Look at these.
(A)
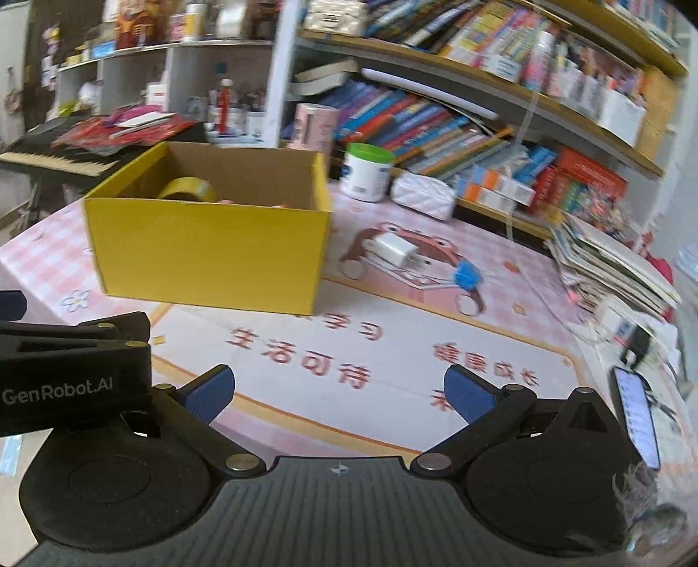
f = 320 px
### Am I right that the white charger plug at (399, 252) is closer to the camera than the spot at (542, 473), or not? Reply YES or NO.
NO

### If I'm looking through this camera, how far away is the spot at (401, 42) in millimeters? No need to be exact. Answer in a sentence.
I'd estimate 568 mm.

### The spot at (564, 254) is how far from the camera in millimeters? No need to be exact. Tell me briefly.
Roughly 472 mm from the viewpoint.

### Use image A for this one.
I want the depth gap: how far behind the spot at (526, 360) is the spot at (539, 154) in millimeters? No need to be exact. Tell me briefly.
Estimated 265 mm.

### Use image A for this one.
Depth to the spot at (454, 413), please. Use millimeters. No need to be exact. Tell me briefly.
Around 273 mm.

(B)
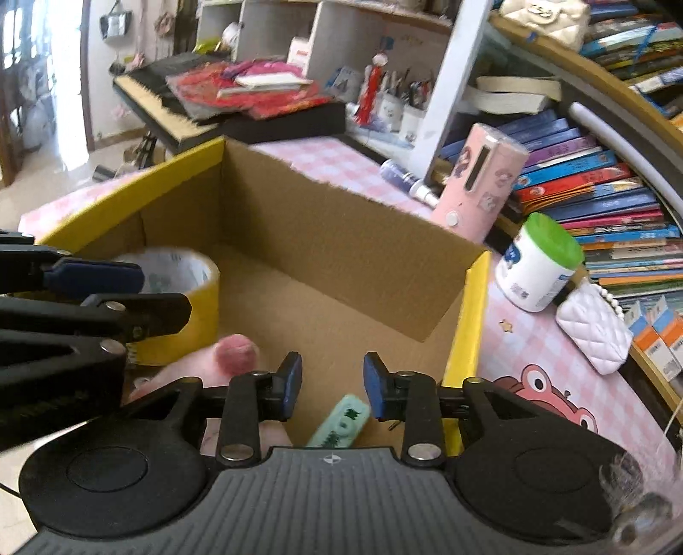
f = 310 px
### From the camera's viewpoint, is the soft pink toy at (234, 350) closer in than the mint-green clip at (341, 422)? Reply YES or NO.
YES

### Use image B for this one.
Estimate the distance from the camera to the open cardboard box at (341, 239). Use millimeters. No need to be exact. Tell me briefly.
Depth: 256 mm.

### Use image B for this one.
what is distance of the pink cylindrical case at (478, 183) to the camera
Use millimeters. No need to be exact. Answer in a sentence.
I'd say 348 mm.

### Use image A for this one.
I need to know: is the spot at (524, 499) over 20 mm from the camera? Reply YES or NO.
YES

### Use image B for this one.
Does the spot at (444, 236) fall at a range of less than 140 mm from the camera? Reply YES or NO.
NO

